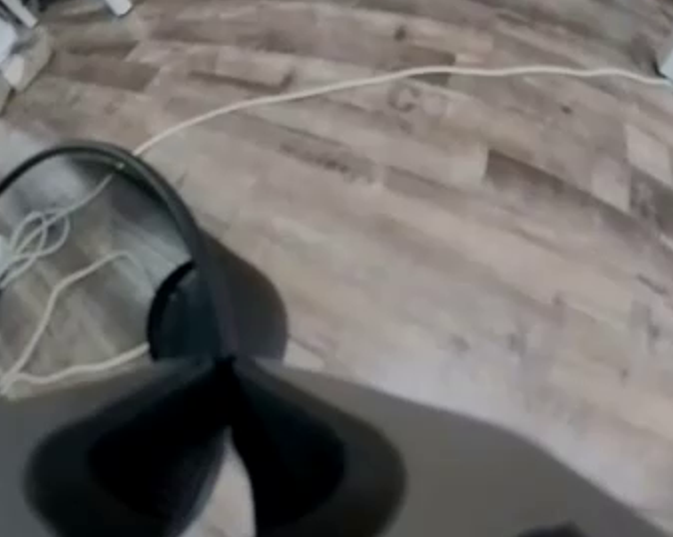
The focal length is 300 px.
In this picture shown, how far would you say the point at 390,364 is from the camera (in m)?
0.411

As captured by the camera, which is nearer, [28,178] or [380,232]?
[380,232]

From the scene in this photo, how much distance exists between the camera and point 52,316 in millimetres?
419

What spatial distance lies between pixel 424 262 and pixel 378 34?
482 mm

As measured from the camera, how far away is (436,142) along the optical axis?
18.94 inches

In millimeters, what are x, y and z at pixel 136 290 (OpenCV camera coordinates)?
(-328, 49, 431)

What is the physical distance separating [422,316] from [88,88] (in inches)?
40.08

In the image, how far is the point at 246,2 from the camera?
60.2 cm

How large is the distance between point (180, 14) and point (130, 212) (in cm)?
68.9

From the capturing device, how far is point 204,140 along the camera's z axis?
49.8 cm

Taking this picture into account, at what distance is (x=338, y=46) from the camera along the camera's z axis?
0.539 m

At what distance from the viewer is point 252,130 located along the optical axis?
0.498 m

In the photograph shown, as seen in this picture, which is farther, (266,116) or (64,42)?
(64,42)

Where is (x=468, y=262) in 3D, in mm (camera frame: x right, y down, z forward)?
(184, -5, 438)

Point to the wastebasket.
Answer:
[176, 232]

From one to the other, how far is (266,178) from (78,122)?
61.7cm

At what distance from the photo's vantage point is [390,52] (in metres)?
0.530

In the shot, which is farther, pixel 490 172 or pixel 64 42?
pixel 64 42
